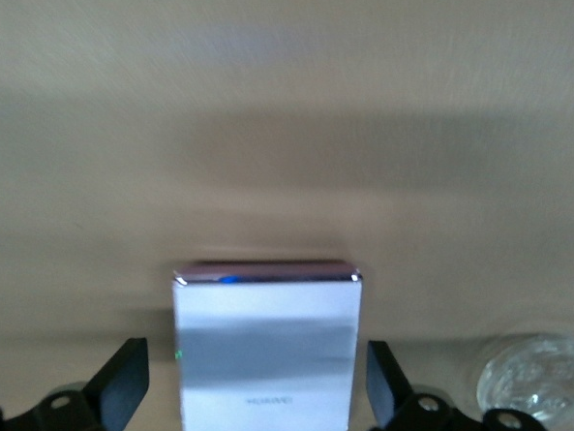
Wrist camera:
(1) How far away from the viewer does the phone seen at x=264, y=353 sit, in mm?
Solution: Approx. 159 mm
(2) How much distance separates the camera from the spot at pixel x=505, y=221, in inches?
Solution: Approx. 6.4 in
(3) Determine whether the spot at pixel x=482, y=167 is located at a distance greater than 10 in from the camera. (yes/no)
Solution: No
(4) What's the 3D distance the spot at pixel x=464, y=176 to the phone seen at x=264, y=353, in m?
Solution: Approx. 0.112 m
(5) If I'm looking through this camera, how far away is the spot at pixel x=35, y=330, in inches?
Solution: Approx. 6.6 in
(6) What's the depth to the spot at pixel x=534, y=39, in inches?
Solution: Approx. 5.5 in
